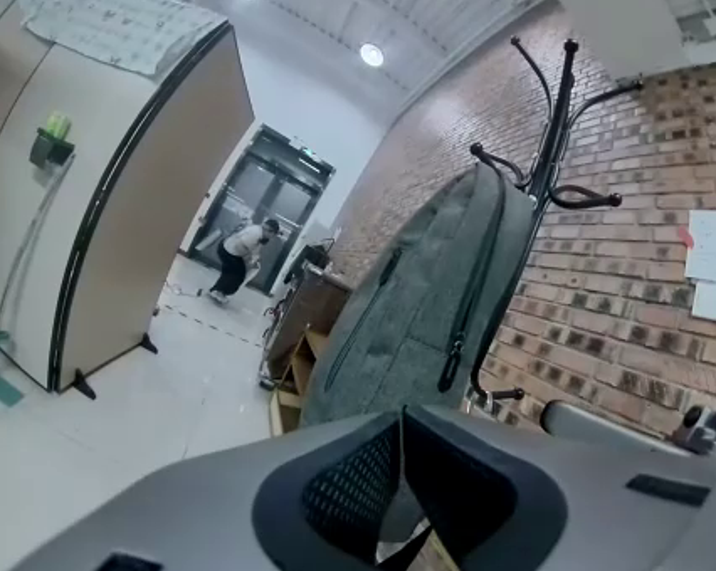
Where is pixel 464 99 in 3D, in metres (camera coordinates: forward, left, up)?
(2.061, -1.007, 1.889)

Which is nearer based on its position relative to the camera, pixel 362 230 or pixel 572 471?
pixel 572 471

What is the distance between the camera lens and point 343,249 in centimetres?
327.0

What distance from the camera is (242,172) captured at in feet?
14.31

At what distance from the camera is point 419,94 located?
4097 mm

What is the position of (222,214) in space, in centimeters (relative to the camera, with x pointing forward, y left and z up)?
(441.3, 250.3, 129.5)

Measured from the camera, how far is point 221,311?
3143mm

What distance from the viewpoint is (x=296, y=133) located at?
4.43 meters

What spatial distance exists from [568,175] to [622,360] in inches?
29.40

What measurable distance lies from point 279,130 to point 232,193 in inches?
57.70

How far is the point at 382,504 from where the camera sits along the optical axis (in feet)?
0.28

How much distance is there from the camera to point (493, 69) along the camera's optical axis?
71.20 inches

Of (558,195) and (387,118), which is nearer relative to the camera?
(558,195)

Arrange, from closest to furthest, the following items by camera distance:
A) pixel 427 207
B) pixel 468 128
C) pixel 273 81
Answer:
pixel 427 207 < pixel 468 128 < pixel 273 81

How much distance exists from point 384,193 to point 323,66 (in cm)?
373.2

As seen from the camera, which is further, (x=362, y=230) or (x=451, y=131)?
(x=362, y=230)

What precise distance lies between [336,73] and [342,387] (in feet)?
19.63

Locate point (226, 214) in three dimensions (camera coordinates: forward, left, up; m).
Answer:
(4.424, 2.439, 1.295)

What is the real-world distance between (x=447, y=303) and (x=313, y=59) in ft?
19.86

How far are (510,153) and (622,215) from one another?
811mm

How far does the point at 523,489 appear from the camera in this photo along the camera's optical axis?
1.69 inches

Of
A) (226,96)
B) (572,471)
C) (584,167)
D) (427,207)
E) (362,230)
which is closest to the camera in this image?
(572,471)

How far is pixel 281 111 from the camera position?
4.25m
